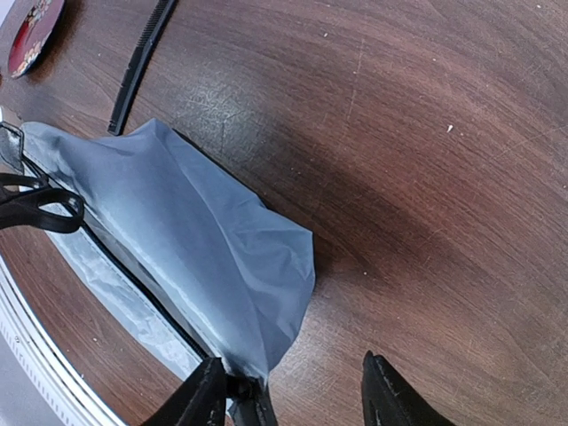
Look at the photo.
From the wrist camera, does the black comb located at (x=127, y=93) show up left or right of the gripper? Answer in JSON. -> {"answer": "left"}
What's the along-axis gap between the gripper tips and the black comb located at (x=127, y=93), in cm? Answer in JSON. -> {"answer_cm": 18.8}
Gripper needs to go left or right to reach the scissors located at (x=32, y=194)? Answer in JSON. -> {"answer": "left"}
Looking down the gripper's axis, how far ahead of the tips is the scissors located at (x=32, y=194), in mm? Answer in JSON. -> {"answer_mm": 24}
